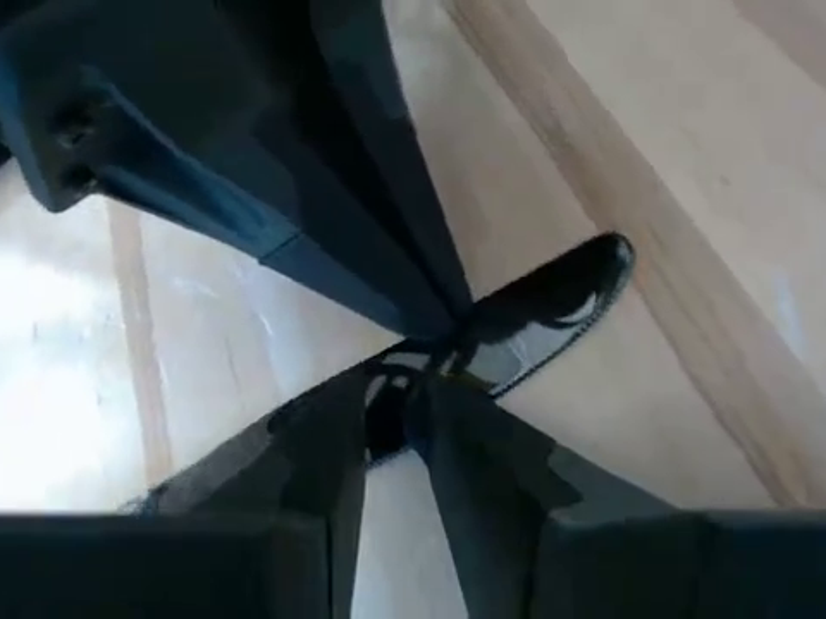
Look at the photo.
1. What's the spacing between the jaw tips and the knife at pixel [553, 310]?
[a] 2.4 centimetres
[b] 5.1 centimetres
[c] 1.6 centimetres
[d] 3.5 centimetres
[d]
